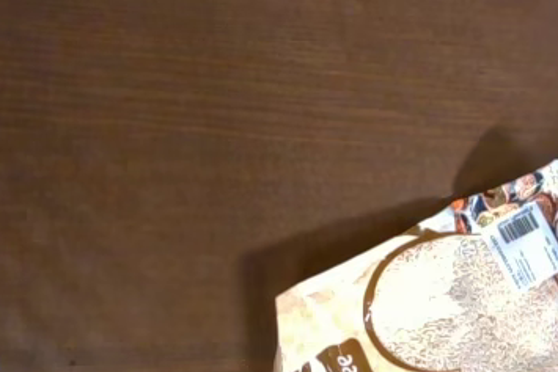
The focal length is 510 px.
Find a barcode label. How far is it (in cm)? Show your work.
Pixel: (522, 223)
Edges: (501, 235), (535, 218)
Span in pixels = √((535 − 501)² + (235 − 218)²) = 38 px
Actual span ≈ 2.4 cm
Distance from the camera = focal length × actual span ÷ span in pixels = 510 × 2.4 ÷ 38 = 32.2 cm
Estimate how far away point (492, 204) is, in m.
0.333
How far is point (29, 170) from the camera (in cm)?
30.0
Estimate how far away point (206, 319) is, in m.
0.320
